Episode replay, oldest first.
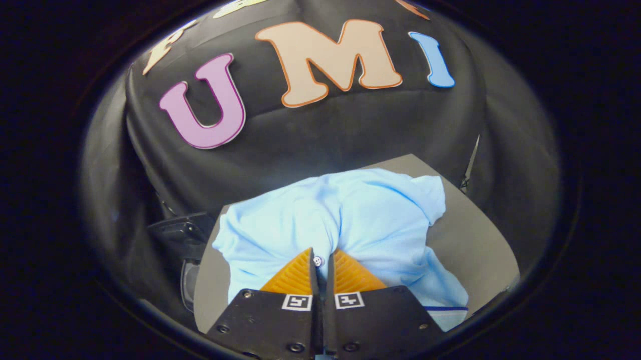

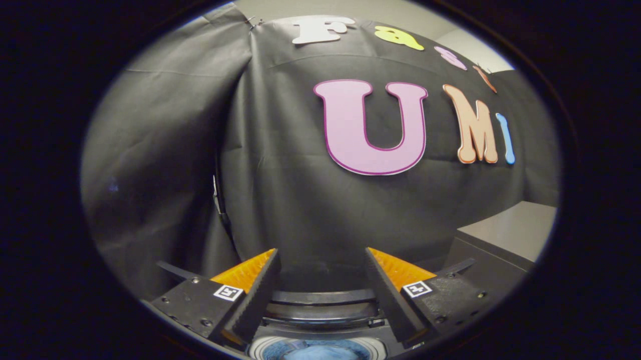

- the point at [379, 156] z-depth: 384 mm.
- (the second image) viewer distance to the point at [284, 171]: 408 mm.
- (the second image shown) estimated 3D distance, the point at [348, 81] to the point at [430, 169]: 351 mm.
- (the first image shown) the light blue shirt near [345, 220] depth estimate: 151 mm.
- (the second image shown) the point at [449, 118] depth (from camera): 335 mm.
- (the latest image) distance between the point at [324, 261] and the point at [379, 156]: 370 mm.
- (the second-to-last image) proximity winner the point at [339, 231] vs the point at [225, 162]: The point at [339, 231].
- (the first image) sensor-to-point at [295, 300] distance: 60 mm.
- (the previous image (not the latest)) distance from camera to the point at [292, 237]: 144 mm.
